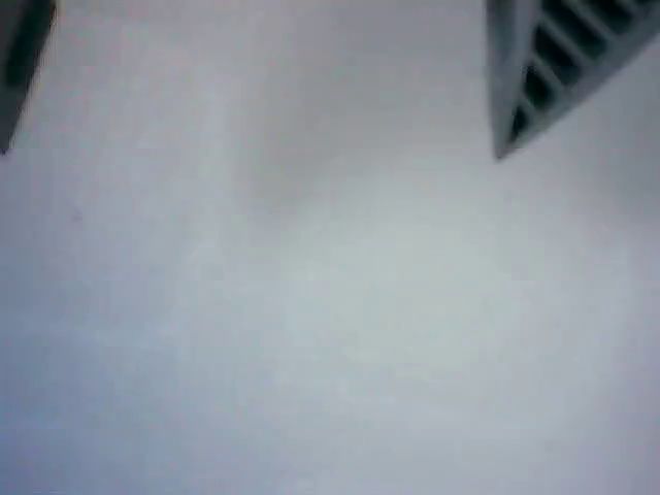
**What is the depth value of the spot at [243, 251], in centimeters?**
13.2cm

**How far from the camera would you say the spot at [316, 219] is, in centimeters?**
13.2cm

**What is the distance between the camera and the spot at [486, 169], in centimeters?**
13.3cm

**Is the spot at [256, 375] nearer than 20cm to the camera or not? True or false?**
true

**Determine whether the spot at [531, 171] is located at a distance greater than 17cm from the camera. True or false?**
false

